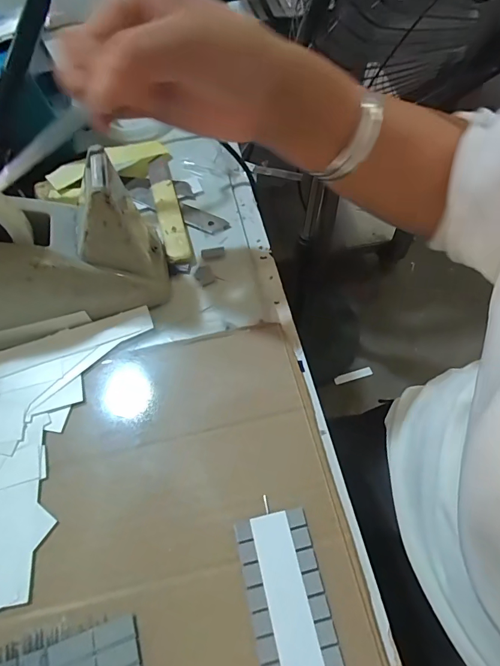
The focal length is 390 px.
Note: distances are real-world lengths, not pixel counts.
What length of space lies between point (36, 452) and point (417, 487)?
296 mm

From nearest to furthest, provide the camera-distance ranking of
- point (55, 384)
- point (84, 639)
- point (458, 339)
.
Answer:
point (84, 639), point (55, 384), point (458, 339)

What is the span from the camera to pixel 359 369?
42.47 inches

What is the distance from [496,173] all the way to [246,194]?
200 mm

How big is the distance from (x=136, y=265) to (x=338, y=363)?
34.57 inches

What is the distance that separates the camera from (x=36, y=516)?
0.753 feet

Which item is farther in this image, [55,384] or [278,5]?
[278,5]

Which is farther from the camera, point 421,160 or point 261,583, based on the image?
point 421,160

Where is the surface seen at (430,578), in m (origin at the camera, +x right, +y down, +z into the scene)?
(0.143, 0.195, 0.315)

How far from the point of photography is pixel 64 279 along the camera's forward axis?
0.843 ft

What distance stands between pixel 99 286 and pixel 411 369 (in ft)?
3.210

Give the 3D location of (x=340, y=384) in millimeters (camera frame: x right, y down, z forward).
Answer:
(245, 139, 1061)

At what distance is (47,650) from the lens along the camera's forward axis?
0.186 metres

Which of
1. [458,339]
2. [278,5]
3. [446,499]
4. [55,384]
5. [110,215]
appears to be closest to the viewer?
[110,215]

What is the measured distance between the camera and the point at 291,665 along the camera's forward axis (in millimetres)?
191

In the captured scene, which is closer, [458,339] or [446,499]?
[446,499]

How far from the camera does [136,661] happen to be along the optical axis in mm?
194

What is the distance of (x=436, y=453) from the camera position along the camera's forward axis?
0.338 metres

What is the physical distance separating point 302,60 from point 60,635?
0.326m

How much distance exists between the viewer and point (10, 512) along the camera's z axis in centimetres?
23.1

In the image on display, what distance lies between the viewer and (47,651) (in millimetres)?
186

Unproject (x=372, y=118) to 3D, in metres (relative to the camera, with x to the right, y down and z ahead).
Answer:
(0.081, -0.143, 0.260)

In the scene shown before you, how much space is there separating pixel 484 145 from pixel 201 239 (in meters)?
0.212
